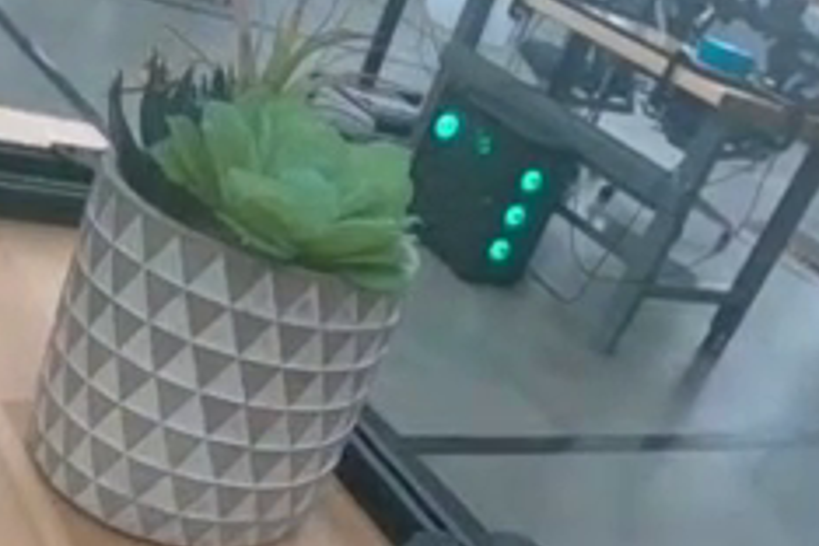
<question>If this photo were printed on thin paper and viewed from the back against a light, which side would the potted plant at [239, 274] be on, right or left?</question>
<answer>right</answer>
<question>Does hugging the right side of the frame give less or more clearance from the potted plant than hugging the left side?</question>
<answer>more</answer>
